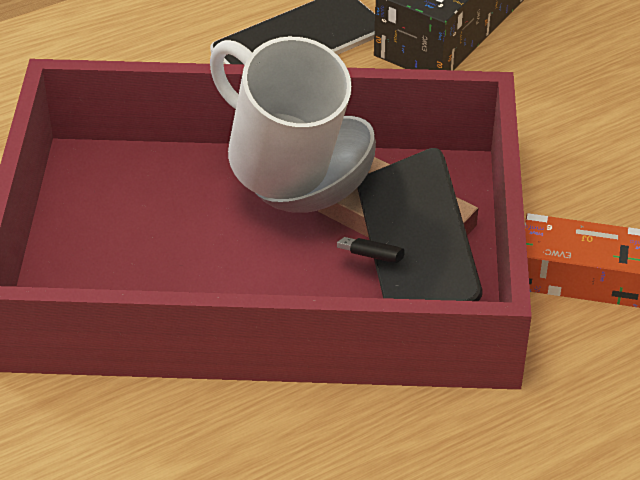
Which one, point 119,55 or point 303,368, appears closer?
point 303,368

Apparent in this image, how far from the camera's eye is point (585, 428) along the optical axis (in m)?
1.081

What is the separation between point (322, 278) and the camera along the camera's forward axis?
117.7 centimetres

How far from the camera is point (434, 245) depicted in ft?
3.772

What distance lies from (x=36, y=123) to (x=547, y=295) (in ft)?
1.350

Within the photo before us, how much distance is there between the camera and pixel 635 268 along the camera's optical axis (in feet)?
3.738

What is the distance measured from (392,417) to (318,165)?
19.5 cm

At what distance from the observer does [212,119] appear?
1.268 metres

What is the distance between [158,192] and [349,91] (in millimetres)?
206

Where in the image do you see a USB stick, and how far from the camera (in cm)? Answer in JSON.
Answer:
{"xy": [372, 249], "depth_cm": 115.1}

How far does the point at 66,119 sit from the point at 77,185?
61 mm

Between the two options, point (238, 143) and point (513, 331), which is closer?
point (513, 331)

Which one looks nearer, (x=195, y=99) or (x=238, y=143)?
(x=238, y=143)

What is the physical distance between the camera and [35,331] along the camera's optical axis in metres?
1.083

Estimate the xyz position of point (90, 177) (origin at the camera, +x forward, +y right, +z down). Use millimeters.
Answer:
(1256, -182, -50)

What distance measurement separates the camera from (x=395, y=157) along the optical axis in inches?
50.17

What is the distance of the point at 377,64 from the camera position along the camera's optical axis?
1365 mm

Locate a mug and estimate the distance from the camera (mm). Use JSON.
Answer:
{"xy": [287, 95], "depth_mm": 1191}

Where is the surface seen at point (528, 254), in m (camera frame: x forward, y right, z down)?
(1.149, 0.151, 0.011)
